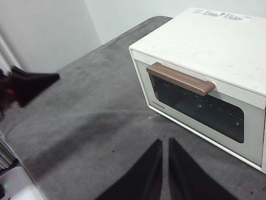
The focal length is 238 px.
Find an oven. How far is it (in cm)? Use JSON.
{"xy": [228, 86], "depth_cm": 35.4}
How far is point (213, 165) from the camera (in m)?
0.47
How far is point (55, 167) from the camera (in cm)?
54.0
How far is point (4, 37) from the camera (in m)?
1.34
